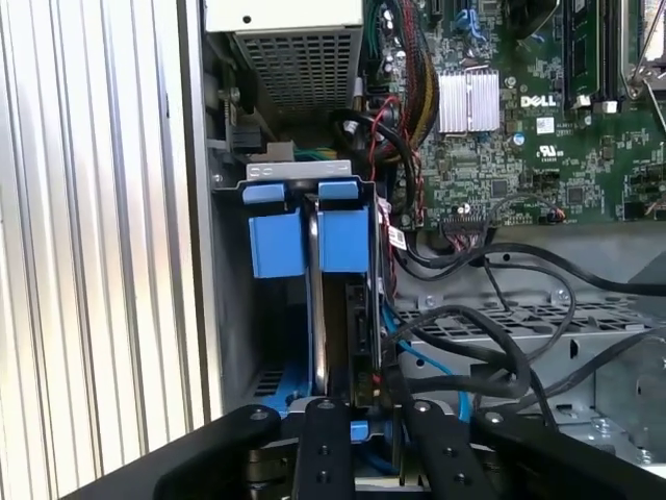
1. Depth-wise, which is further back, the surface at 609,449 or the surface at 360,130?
the surface at 360,130
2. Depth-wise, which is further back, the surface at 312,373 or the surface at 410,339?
the surface at 410,339
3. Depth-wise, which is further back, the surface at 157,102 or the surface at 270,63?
the surface at 157,102
